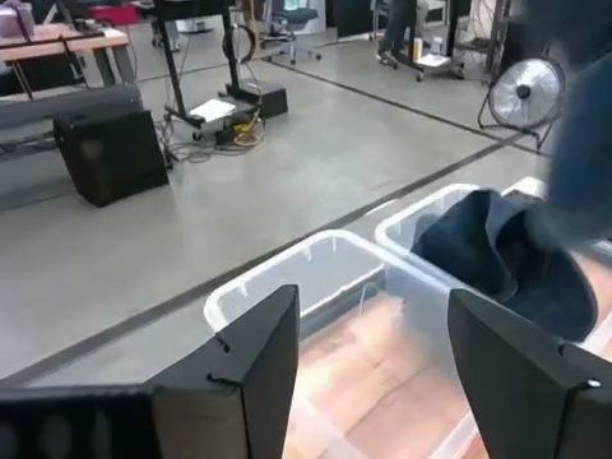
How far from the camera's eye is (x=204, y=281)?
192.7cm

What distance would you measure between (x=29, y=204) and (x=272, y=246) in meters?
1.58

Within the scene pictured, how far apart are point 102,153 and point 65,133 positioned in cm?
20.0

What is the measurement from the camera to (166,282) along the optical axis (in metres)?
1.94

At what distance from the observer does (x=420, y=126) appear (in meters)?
3.29

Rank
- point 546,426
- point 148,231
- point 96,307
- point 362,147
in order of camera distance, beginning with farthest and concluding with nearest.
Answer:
1. point 362,147
2. point 148,231
3. point 96,307
4. point 546,426

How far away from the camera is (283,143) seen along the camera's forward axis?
316.4 cm

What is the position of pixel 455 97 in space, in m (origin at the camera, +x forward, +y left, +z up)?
(3.803, -1.422, 1.251)

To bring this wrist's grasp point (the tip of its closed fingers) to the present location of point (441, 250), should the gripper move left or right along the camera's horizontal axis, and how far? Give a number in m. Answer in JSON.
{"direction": "right", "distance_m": 0.145}

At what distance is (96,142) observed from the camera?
236.3 centimetres

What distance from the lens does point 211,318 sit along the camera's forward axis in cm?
38.1

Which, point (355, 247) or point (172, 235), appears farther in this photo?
point (172, 235)

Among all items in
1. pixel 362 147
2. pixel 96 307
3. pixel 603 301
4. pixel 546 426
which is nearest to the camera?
pixel 546 426

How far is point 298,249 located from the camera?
0.46 metres

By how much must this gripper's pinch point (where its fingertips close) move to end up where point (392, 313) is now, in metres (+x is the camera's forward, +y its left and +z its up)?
(0.442, -0.097, -0.093)

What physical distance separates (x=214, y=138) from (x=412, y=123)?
159.6 cm

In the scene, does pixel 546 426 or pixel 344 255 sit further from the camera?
pixel 344 255

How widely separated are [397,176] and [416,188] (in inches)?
7.49

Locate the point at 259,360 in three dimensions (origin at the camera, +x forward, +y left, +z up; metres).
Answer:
(0.069, 0.007, -0.021)

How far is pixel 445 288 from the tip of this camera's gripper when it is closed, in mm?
310

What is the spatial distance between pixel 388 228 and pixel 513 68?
3.18 metres

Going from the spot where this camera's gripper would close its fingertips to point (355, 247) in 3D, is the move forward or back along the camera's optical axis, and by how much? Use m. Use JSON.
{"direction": "forward", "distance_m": 0.356}

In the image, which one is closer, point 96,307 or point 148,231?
point 96,307

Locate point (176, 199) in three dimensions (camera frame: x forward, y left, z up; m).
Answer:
(2.559, 0.771, 0.180)

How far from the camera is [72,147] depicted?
2.32 m

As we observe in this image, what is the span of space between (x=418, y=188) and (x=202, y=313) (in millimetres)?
1482

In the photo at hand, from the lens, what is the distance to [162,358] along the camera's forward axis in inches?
62.14
